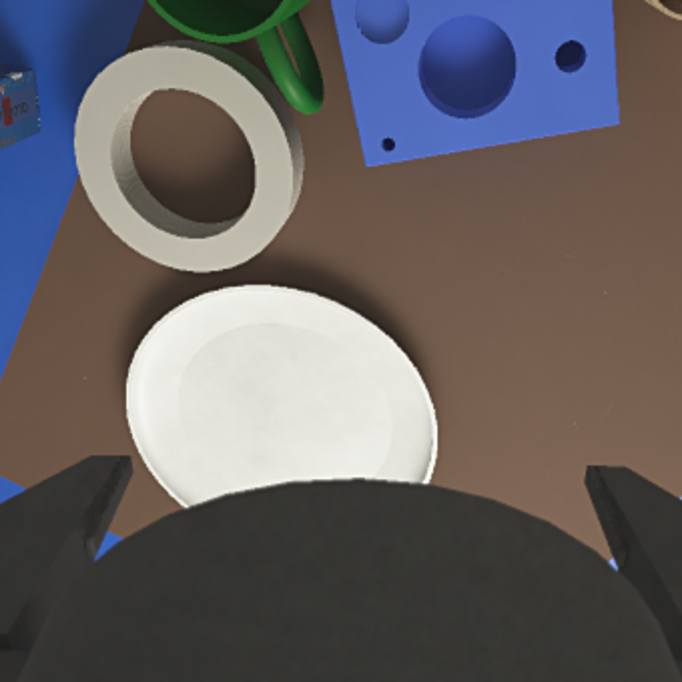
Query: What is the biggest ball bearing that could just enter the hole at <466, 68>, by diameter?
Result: 4.0 cm
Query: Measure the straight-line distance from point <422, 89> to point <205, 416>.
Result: 26.0 cm
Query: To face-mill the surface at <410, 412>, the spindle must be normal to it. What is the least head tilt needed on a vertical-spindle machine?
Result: 16°
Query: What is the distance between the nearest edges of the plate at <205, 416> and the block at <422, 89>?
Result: 9.2 cm
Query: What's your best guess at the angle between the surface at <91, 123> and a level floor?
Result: 0°
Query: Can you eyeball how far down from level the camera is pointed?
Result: 60°
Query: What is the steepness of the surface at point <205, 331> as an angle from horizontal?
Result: 12°
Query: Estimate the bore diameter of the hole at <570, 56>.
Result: 1.2 cm
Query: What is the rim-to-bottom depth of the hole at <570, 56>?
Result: 1.6 cm
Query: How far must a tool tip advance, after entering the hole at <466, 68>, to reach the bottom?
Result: 1.8 cm
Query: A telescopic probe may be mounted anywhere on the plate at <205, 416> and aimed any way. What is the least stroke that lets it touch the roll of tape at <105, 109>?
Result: 1.5 cm
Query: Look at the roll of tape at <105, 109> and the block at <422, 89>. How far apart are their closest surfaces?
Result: 4.3 cm
